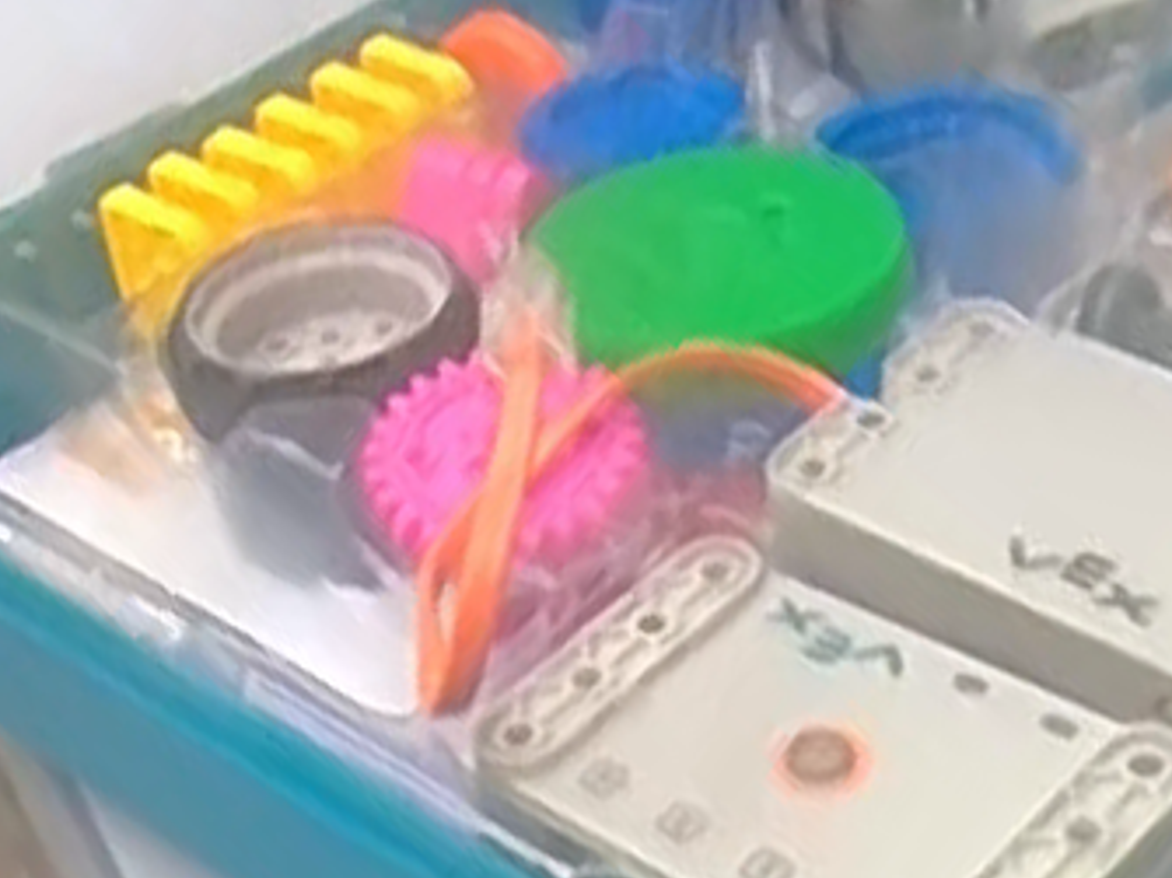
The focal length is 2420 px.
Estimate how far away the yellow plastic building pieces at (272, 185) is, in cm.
43.2
